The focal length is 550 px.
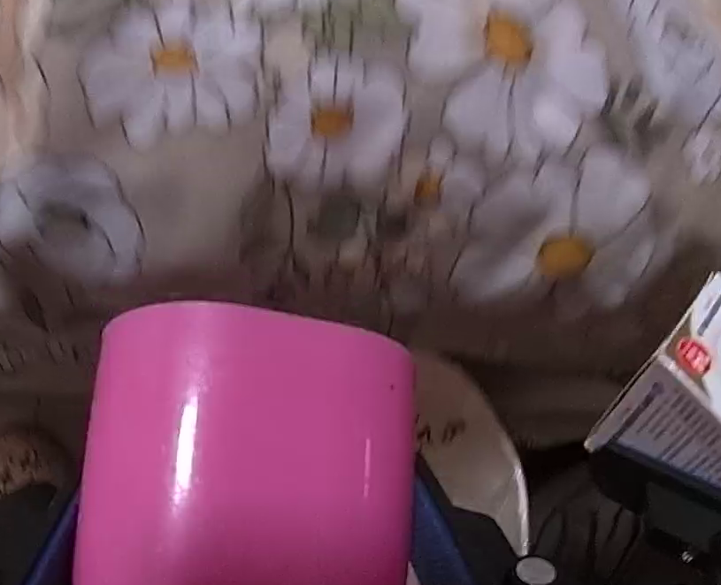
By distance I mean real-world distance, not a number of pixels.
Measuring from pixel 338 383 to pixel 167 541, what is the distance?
37 mm

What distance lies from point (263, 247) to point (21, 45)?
0.10 m

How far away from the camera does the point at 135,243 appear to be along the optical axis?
0.16 metres

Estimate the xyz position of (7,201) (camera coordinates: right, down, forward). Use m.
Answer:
(-0.106, -0.030, 0.139)

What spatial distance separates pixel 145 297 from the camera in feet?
0.58

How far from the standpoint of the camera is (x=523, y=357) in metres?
0.32

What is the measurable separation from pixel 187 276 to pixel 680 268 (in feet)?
0.64

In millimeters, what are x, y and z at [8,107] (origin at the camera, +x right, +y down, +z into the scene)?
(-101, -58, 130)

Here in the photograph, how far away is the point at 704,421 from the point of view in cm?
9.9

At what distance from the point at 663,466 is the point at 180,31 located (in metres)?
0.17

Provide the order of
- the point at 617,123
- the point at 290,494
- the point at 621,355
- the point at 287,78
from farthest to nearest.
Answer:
the point at 621,355 → the point at 617,123 → the point at 287,78 → the point at 290,494

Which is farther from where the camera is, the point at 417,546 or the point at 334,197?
the point at 334,197

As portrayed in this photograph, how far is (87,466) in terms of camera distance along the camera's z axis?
0.08m

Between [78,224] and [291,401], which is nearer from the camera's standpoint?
[291,401]

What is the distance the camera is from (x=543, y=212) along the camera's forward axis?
0.18m

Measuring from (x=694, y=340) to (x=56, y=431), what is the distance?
1.960 ft

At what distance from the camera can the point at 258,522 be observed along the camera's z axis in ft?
0.24

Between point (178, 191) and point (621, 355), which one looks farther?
point (621, 355)

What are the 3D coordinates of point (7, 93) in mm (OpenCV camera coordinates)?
(-101, -63, 128)

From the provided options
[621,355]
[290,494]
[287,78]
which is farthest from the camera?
[621,355]

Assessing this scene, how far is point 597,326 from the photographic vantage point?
0.23 m

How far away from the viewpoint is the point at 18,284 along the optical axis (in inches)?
6.27

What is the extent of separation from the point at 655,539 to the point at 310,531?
8.4cm
